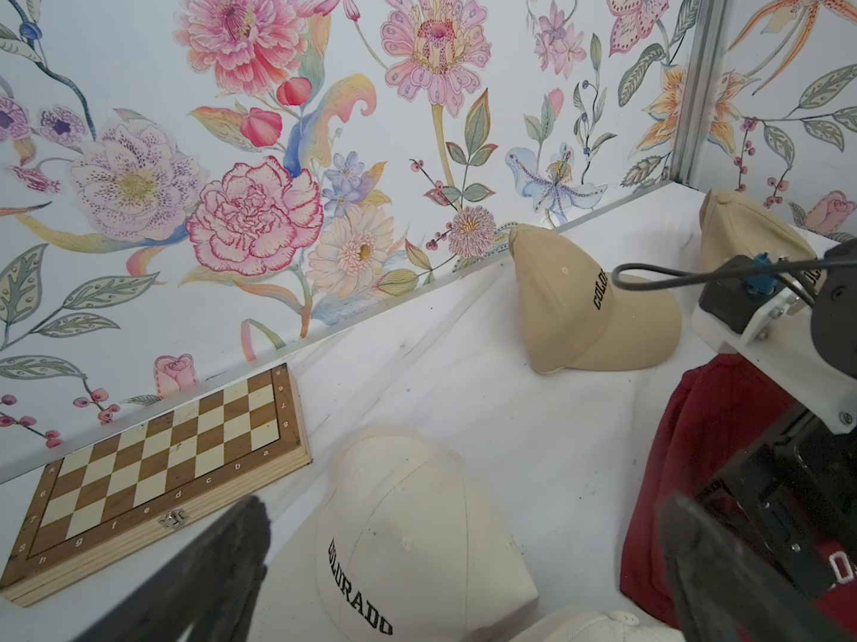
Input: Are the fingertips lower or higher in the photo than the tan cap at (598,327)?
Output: lower
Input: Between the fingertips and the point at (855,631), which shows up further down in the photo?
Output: the point at (855,631)
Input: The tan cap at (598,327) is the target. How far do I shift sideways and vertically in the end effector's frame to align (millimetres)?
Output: 153 millimetres right and 150 millimetres down
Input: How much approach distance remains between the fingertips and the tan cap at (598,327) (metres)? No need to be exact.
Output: approx. 0.33 metres
